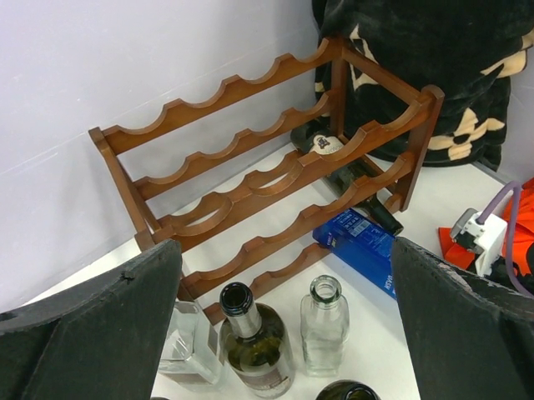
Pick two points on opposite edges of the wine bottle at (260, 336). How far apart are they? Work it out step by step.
Real span ≈ 6.8 cm
Edges: (225, 354), (283, 325)
Apparent span = √((283 - 225)² + (354 - 325)²) = 65 px
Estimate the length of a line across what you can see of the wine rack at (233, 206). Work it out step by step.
Real span ≈ 42.7 cm
Edges: (131, 219), (438, 88)
Apparent span = √((438 - 131)² + (219 - 88)²) = 334 px
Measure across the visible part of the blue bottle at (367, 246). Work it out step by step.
Real span ≈ 8.1 cm
Edges: (352, 267), (381, 228)
Apparent span = √((381 - 352)² + (267 - 228)²) = 49 px
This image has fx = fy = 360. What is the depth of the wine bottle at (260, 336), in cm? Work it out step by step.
Distance = focal length · real span / apparent span = 360 · 6.8 / 65 = 37.7 cm
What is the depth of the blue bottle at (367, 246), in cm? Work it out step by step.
Distance = focal length · real span / apparent span = 360 · 8.1 / 49 = 59.5 cm
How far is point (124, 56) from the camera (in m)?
0.50
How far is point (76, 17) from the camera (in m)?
0.44
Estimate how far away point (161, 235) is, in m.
0.39
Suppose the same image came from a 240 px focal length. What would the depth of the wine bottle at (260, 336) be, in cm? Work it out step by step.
Distance = focal length · real span / apparent span = 240 · 6.8 / 65 = 25.1 cm
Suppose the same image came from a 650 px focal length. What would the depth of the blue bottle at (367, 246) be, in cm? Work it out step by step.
Distance = focal length · real span / apparent span = 650 · 8.1 / 49 = 107.4 cm
